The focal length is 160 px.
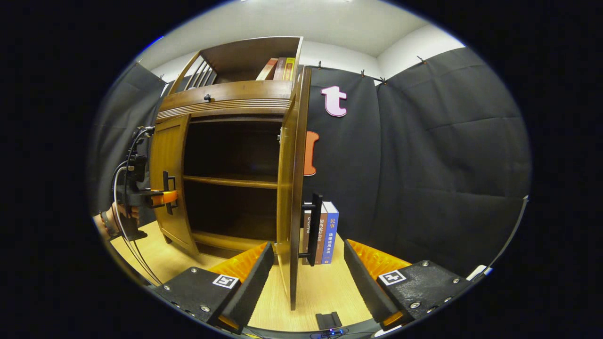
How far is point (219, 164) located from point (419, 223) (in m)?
1.224

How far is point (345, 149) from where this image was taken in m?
0.954

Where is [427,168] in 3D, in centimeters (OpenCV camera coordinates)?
(71.1, -3.2, 65.0)

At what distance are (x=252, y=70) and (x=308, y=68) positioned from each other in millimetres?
948

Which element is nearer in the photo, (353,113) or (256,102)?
(256,102)

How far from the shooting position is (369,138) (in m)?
0.959

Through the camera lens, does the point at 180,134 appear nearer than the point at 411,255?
Yes

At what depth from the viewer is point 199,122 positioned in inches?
16.19

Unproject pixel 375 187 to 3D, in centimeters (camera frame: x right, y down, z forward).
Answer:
(50.8, 11.4, 97.2)

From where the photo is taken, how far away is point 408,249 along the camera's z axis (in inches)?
25.59

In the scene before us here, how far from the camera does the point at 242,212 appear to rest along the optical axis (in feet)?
2.671

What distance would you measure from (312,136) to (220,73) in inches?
34.71

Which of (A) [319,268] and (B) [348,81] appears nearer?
(A) [319,268]

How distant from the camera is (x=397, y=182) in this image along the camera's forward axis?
2.790 ft

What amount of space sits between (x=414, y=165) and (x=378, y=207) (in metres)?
0.434

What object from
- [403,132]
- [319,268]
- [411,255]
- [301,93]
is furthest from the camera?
[403,132]

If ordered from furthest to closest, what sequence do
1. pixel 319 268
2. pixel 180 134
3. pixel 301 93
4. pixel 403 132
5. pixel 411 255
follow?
pixel 403 132, pixel 411 255, pixel 319 268, pixel 180 134, pixel 301 93

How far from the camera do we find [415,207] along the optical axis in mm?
696

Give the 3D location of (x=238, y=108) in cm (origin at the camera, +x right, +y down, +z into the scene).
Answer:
(-20.4, -23.2, 40.7)

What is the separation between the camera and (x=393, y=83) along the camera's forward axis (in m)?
0.854

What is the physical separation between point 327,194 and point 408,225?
23.15 inches

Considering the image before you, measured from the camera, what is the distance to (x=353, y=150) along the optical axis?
0.957 m

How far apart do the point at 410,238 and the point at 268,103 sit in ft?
3.495
